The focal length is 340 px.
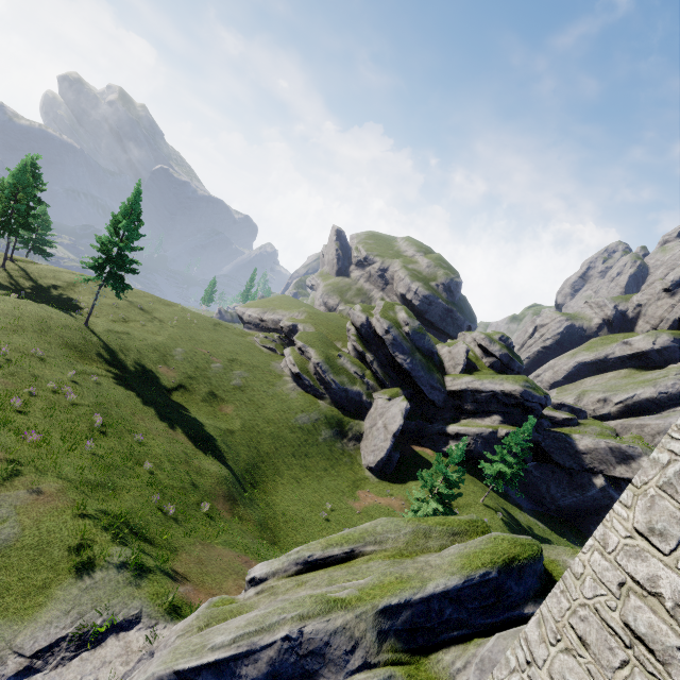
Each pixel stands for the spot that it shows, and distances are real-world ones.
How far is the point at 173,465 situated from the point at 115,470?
5299mm

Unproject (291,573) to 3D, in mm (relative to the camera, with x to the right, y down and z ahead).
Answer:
(-1324, 6388, 9312)

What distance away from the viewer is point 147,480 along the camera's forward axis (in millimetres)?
20469

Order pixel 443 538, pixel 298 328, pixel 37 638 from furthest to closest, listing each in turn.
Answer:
pixel 298 328 → pixel 37 638 → pixel 443 538

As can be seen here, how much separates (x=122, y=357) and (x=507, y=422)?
43.3 metres

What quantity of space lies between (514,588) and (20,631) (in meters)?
14.2

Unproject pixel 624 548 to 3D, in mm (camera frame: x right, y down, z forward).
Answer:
(3497, 2569, 4184)

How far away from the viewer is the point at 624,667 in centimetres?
380

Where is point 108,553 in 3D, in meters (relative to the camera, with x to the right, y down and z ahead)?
(-8.68, 8.00, 12.77)

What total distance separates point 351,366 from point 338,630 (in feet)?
135

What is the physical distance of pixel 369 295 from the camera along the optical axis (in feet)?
251

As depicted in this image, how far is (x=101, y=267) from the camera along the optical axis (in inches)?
1302

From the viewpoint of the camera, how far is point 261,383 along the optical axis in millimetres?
43938

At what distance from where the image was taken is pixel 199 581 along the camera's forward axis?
14.9 meters

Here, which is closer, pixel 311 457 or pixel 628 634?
pixel 628 634

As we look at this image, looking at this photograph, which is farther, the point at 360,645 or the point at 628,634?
the point at 360,645

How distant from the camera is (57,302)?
39.5m

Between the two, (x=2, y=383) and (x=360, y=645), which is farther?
(x=2, y=383)

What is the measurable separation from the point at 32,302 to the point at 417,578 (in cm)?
4223

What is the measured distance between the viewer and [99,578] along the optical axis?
11977 millimetres

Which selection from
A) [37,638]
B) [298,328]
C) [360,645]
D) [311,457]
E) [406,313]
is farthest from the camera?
[298,328]

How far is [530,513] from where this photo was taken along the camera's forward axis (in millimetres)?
39531

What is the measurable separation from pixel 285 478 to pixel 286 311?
36.2 m
